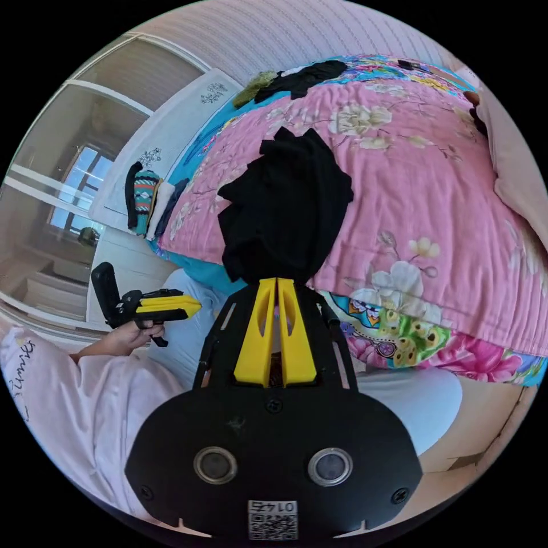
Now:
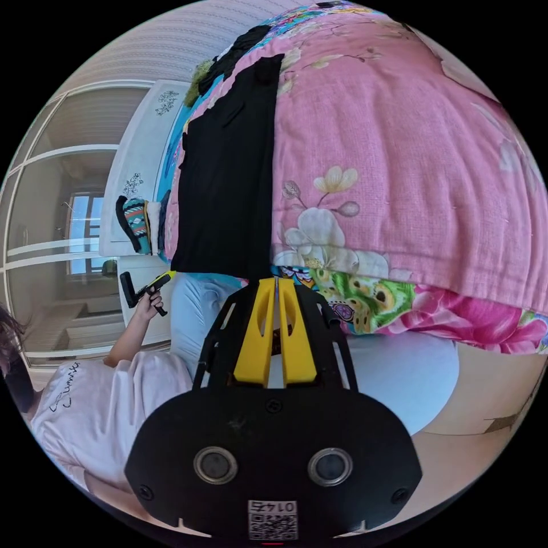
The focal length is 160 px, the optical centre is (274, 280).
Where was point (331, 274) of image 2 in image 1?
[400, 316]
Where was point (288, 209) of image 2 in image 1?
[382, 254]
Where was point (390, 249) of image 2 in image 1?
[446, 305]
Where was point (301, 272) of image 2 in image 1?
[372, 309]
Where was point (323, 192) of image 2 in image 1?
[415, 253]
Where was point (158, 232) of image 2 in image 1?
[161, 216]
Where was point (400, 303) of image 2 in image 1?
[440, 342]
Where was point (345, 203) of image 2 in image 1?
[429, 267]
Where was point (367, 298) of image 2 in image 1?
[419, 338]
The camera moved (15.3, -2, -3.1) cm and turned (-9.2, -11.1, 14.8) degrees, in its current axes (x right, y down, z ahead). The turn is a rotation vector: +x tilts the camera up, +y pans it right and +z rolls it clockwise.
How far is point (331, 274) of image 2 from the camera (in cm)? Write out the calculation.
Same point in image 1: (400, 316)
Lens distortion: too large to triangulate
Estimated depth ≈ 18.2 cm
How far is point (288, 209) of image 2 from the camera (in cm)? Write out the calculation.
Same point in image 1: (382, 254)
Lens distortion: too large to triangulate
Estimated depth ≈ 18.5 cm
